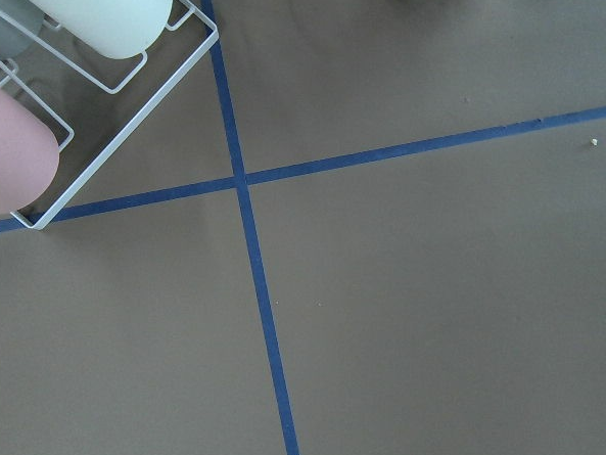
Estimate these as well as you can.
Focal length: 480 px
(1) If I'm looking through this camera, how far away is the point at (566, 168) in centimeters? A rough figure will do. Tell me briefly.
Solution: The depth of the point at (566, 168) is 42 centimetres.
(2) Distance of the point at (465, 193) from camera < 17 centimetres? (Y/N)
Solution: N
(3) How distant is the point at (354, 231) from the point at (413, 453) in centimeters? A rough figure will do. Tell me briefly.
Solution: From the point at (413, 453) to the point at (354, 231) it is 19 centimetres.
